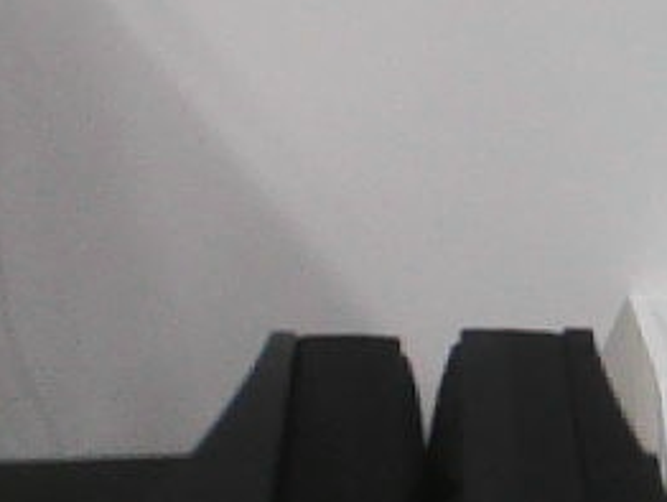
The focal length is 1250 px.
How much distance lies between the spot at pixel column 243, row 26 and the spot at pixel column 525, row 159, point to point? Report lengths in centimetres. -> about 22.0 cm
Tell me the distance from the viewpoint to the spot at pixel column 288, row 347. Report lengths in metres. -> about 0.117 m
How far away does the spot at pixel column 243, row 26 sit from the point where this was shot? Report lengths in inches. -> about 34.3 in
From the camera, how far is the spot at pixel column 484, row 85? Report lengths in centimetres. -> about 87.0 cm
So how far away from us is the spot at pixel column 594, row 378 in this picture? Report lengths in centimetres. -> about 10.6 cm
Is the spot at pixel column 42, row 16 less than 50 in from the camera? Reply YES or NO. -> YES
